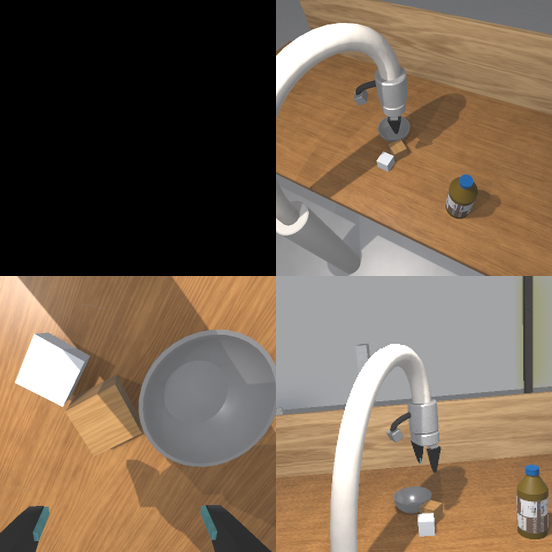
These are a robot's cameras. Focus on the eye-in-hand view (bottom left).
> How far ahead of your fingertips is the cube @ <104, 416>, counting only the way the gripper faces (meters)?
About 0.09 meters, forward only.
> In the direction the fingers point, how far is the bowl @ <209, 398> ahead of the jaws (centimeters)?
Around 13 centimeters forward.
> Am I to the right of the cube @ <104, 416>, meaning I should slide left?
yes
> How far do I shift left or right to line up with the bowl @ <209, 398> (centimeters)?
Just about 7 centimeters right.
